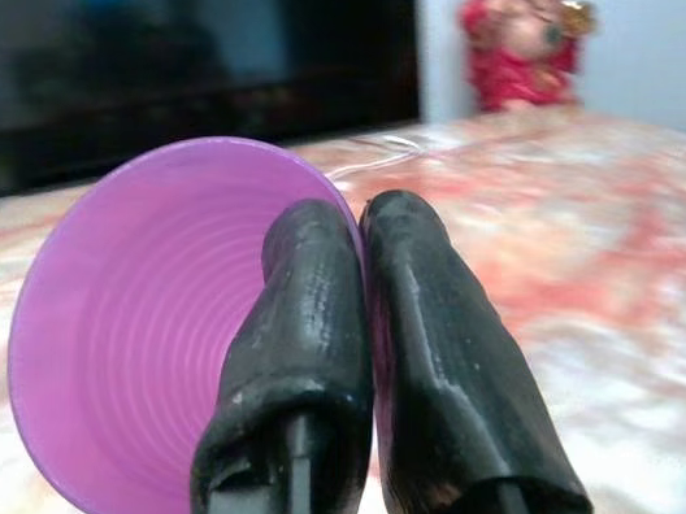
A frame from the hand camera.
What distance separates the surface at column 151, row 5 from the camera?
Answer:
The depth is 969 mm.
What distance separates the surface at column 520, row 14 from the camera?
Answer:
The depth is 1171 mm.
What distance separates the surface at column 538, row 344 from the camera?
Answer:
The depth is 320 mm.
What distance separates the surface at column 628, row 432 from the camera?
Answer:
The depth is 254 mm.
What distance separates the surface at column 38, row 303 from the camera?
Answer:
The depth is 102 mm.
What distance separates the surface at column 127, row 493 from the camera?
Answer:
The depth is 94 mm.
